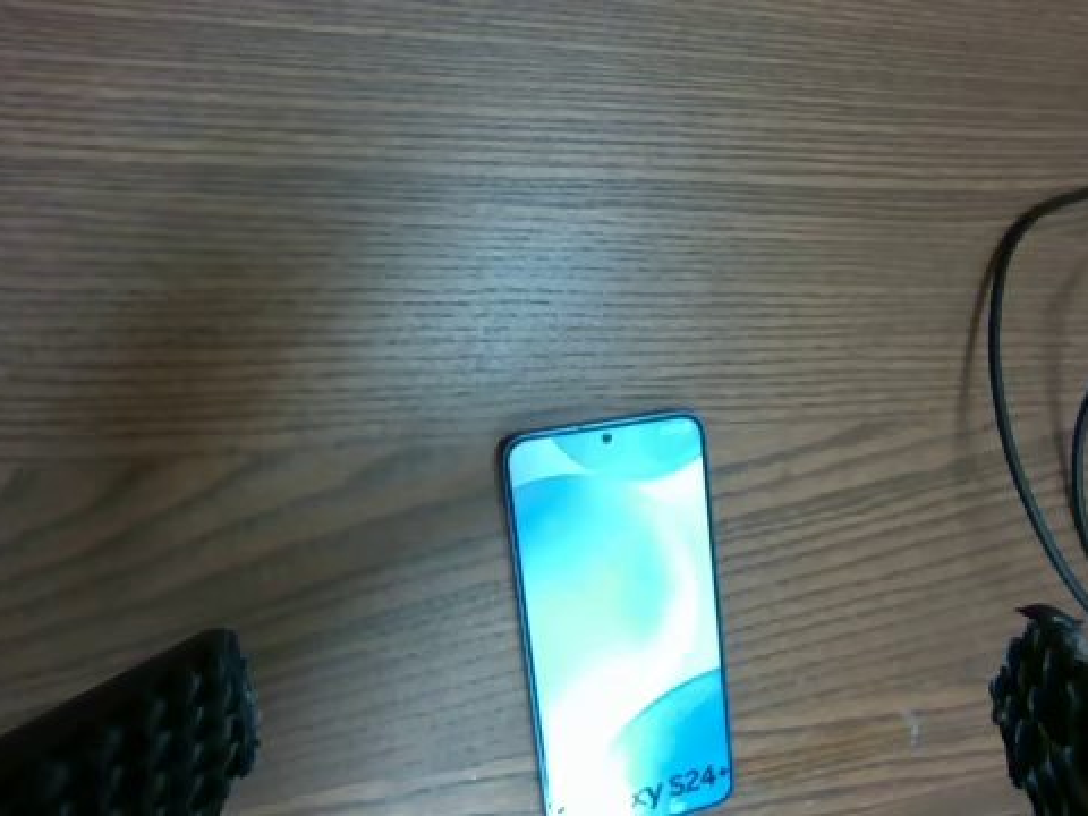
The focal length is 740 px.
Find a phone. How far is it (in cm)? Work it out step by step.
Pixel: (606, 479)
Endpoints: (521, 625), (718, 609)
Size in the image = √((718 − 521)² + (625 − 609)²) = 198 px
Physical size ≈ 7.5 cm
Depth = focal length × physical size / size in the image = 740 × 7.5 / 198 = 28.0 cm
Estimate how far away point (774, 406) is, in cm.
29.0
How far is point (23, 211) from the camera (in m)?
0.21
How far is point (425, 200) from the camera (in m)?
0.24
